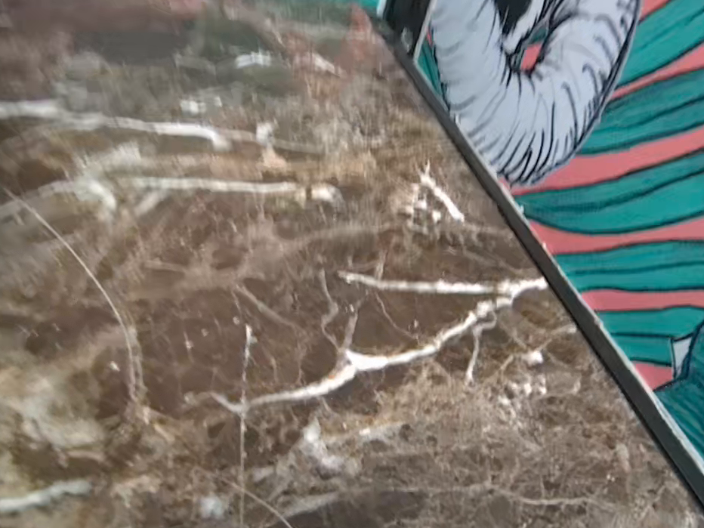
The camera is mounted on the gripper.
I'm wondering how far point <181, 412> is from point <178, 60>. Measure in millimetres. Answer: 229 mm
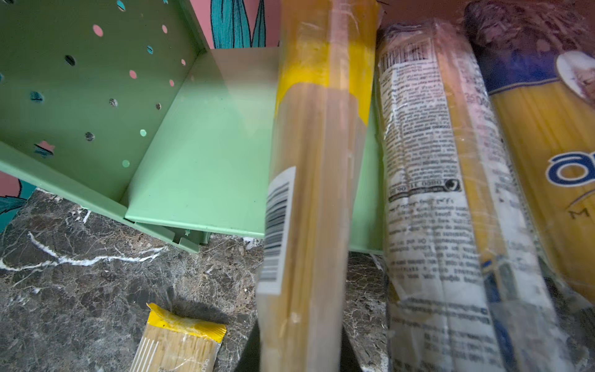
I'm wondering how far point <451, 123> is from point <539, 126>. Measure in millimetres. Answer: 51 mm
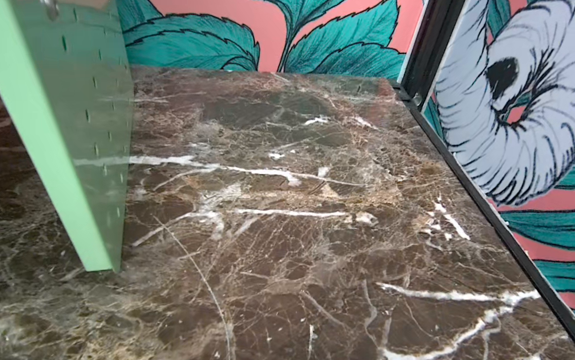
I'm wondering how far point <343, 358> is from point <506, 347>. Measure in millimetres. Answer: 103 mm
